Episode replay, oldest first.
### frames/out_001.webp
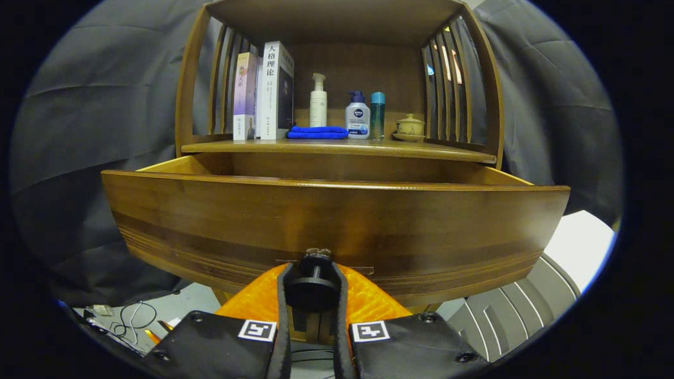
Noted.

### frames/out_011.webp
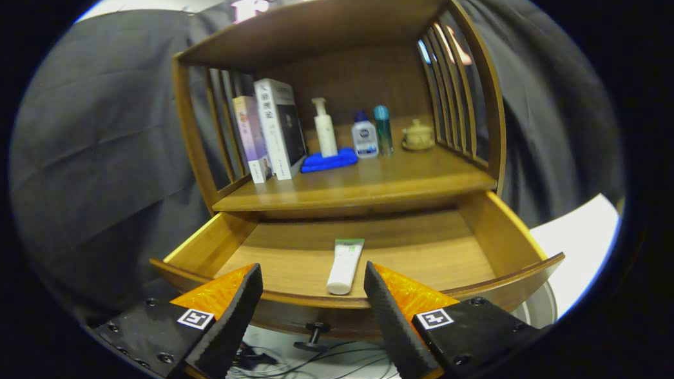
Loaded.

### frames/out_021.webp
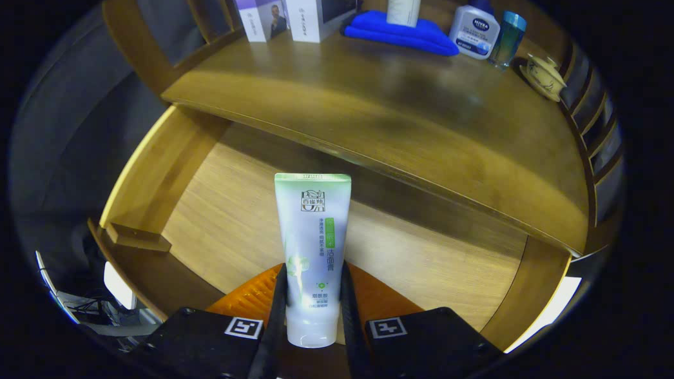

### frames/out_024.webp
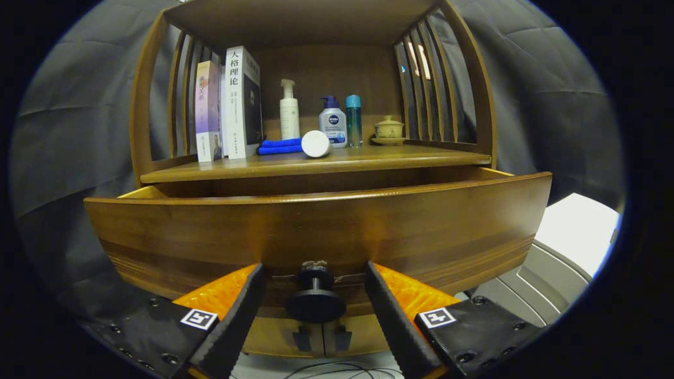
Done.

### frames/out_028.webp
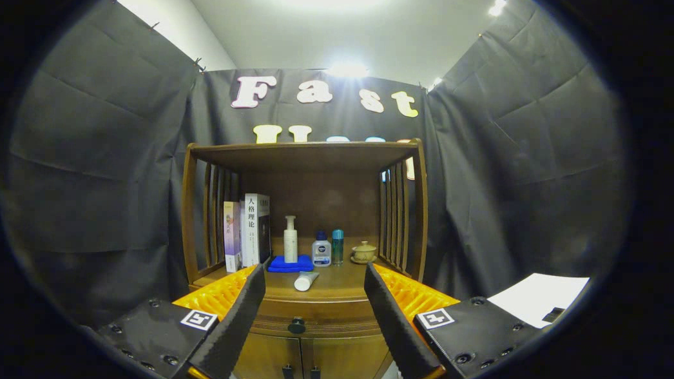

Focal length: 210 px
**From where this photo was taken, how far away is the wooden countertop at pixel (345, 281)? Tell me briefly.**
About 0.515 m.

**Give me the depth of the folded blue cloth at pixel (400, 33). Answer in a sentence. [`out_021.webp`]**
That's 0.167 m.

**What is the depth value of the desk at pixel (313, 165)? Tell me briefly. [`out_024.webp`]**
Roughly 0.242 m from the viewpoint.

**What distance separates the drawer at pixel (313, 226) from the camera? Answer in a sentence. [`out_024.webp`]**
It's roughly 0.133 m from the lens.

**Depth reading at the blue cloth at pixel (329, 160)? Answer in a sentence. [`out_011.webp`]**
That's 0.495 m.

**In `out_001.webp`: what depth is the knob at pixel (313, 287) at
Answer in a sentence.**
It's 0.104 m away.

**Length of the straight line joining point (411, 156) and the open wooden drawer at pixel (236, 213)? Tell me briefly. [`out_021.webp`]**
Looks like 0.205 m.

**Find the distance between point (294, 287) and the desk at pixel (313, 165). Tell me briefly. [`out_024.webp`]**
Looks like 0.153 m.

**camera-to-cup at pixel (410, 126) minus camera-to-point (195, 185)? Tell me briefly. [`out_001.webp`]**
0.362 m, approximately.

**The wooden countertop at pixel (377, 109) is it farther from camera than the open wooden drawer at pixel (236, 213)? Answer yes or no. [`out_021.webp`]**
no

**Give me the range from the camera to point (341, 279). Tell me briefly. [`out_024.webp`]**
Somewhere near 0.148 m.

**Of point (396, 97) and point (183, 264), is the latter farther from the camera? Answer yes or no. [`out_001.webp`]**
no

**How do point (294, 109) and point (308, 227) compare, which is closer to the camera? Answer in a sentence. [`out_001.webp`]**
The nearer one is point (308, 227).

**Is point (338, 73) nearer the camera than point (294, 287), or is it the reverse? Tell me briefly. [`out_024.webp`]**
Looks like point (294, 287).

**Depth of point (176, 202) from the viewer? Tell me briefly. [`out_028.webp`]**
Roughly 0.837 m.

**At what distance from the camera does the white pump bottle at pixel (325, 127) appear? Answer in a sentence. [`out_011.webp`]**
I'd say 0.522 m.

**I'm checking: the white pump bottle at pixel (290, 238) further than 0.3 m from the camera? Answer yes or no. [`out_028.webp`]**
yes

